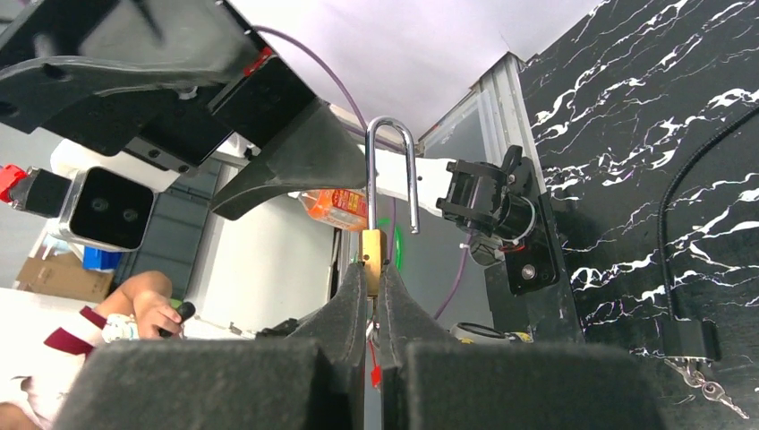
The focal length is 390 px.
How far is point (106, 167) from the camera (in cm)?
21.7
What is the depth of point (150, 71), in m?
0.129
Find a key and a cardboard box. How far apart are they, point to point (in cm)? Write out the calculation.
Key: at (712, 390), depth ~ 32.3 cm
Cardboard box: at (54, 277), depth ~ 173.7 cm
Gap across the image ~ 175.9 cm
Depth gap = 173.7 - 32.3 = 141.4 cm
Distance = sqrt(gap across the image**2 + depth gap**2) = sqrt(175.9**2 + 141.4**2) = 225.7 cm
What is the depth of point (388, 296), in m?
0.105
